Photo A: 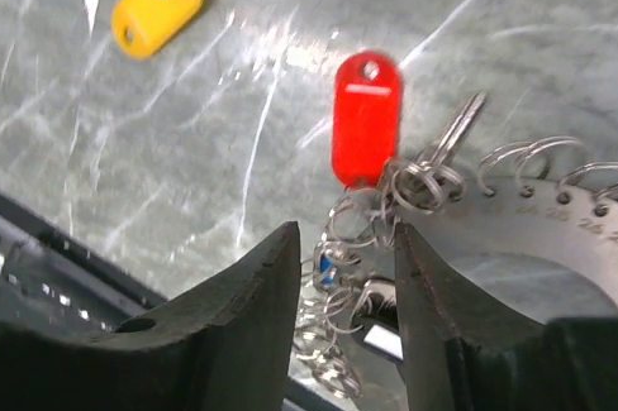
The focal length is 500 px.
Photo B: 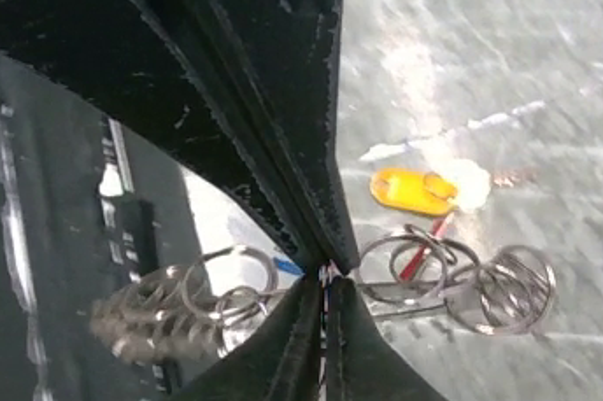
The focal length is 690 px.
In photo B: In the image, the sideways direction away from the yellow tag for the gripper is left.
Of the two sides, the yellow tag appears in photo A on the left.
